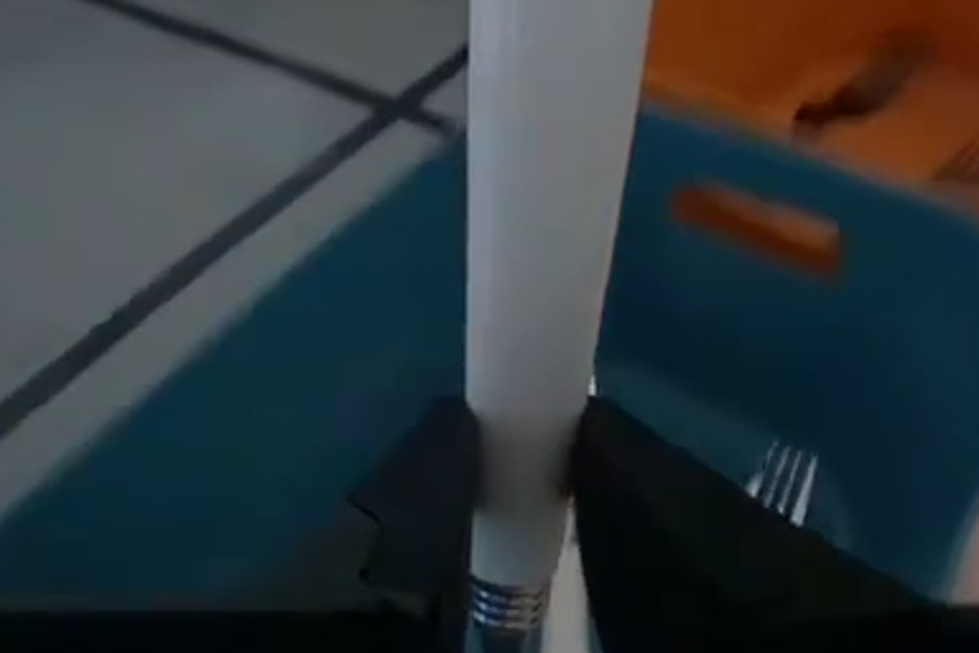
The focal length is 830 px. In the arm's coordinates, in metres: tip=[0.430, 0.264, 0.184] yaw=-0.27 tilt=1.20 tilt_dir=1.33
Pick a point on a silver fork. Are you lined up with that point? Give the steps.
Silver fork: at (781, 483)
Where the gripper would land if it went straight down: (538, 444)
Gap right in the picture ~ 0.093 m
Gap up in the picture ~ 0.111 m, ignoring height (the point only appears below the landing spot because of the viewpoint)
Picture right, in the arm's axes = (cos(yaw), sin(yaw)) = (cos(-0.27), sin(-0.27)) = (0.964, -0.267)
Picture up, in the arm's axes = (-sin(yaw), cos(yaw)) = (0.267, 0.964)
Move = gap right * picture right + gap up * picture up = 0.093 * (0.964, -0.267) + 0.111 * (0.267, 0.964) = (0.119, 0.082) m
Goal = tip + move = (0.430, 0.264) + (0.119, 0.082) = (0.549, 0.346) m
Length of the move = sqrt(0.119**2 + 0.082**2) = 0.145 m
Lined up (within 0.02 m)? 0.145 >= 0.02, so no
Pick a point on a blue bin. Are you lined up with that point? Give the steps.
Blue bin: at (896, 360)
Where the gripper would land if it went straight down: (538, 444)
Gap right in the picture ~ 0.118 m
Gap up in the picture ~ 0.113 m
Picture right, in the arm's axes = (cos(yaw), sin(yaw)) = (cos(-0.27), sin(-0.27)) = (0.964, -0.267)
Picture up, in the arm's axes = (-sin(yaw), cos(yaw)) = (0.267, 0.964)
Move = gap right * picture right + gap up * picture up = 0.118 * (0.964, -0.267) + 0.113 * (0.267, 0.964) = (0.144, 0.077) m
Goal = tip + move = (0.430, 0.264) + (0.144, 0.077) = (0.574, 0.341) m
Length of the move = sqrt(0.144**2 + 0.077**2) = 0.163 m
Lined up (within 0.02 m)? 0.163 >= 0.02, so no
